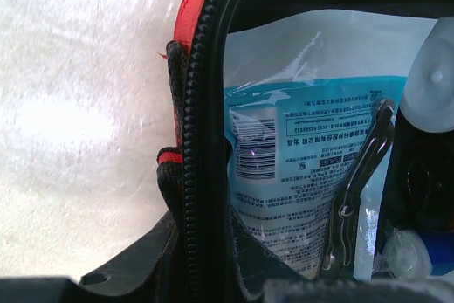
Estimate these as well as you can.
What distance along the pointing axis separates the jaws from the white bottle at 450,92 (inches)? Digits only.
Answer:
1.2
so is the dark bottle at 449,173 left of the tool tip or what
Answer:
no
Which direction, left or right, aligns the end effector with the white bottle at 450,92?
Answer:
right
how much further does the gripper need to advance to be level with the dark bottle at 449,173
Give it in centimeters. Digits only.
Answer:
1.3
